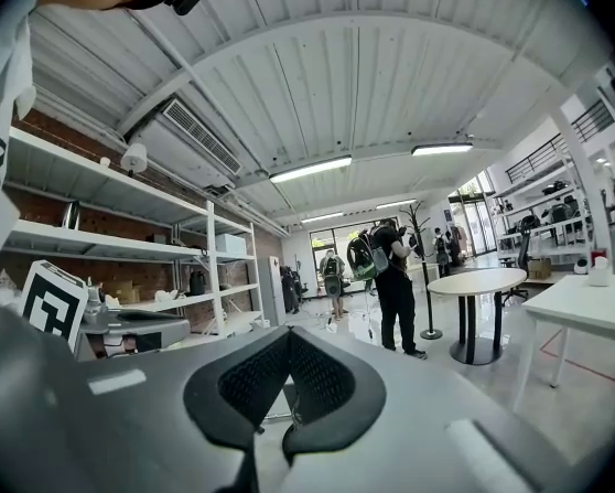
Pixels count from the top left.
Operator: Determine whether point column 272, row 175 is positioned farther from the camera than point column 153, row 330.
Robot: yes
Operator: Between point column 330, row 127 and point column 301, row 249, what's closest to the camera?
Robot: point column 330, row 127
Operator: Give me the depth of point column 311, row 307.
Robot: ~4.66m
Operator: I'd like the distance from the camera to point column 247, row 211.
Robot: ~3.32m
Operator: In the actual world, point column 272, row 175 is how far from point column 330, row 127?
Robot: ~1.03m
